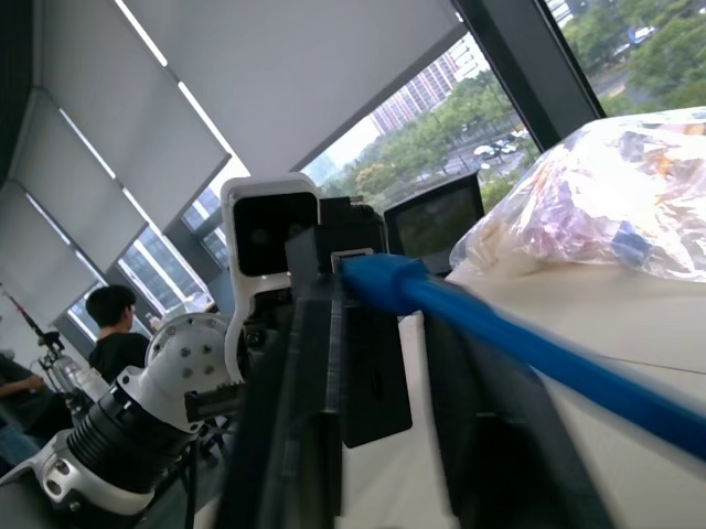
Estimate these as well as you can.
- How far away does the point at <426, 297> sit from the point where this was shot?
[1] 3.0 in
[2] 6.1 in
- [1]
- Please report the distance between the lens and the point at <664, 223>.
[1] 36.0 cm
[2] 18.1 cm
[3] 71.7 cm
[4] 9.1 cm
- [1]
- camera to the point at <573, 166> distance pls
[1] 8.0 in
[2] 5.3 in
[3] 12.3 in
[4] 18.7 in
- [4]
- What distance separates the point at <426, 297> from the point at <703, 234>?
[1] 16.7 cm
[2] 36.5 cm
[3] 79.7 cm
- [2]
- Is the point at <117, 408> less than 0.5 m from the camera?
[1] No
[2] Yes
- [2]
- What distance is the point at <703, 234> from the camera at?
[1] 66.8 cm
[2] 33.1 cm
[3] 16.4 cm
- [2]
